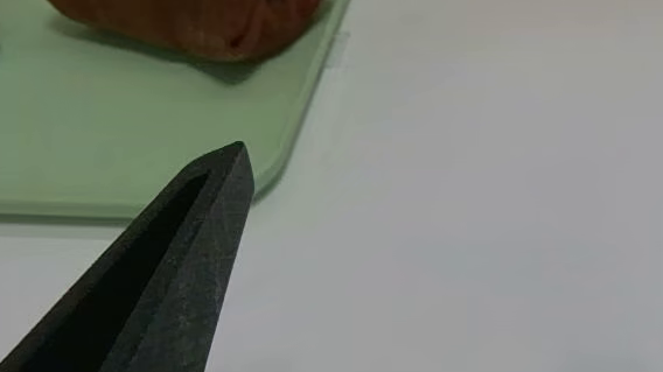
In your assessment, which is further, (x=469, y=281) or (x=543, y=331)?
(x=469, y=281)

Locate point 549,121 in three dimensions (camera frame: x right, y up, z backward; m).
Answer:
(0.090, 0.027, -0.304)

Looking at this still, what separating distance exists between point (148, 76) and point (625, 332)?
9.47 inches

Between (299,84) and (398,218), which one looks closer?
(398,218)

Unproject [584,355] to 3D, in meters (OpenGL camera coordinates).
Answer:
(0.076, -0.051, -0.218)

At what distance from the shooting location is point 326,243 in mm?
270

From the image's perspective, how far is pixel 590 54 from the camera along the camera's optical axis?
0.337 meters

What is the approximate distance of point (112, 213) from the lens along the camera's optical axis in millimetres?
291

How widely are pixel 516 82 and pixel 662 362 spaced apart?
15.3cm

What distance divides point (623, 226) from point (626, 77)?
0.095 meters

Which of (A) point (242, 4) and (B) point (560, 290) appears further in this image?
(A) point (242, 4)

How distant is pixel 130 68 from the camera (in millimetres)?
370

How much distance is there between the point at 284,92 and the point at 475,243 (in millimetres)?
122

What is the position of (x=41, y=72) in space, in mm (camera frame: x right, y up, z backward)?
(-129, 52, -376)

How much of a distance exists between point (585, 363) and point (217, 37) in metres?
0.199

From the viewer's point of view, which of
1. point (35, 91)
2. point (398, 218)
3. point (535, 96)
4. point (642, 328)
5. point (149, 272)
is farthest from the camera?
point (35, 91)

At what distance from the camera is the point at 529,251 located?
0.252m

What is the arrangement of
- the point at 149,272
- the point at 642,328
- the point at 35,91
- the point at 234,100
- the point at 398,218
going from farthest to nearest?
the point at 35,91, the point at 234,100, the point at 398,218, the point at 642,328, the point at 149,272

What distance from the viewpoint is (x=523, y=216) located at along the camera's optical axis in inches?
10.45

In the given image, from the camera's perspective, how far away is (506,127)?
30.5 cm

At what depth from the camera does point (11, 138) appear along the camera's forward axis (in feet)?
1.115

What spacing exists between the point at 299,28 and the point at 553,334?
0.648 feet

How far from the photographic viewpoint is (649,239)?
24.7 centimetres
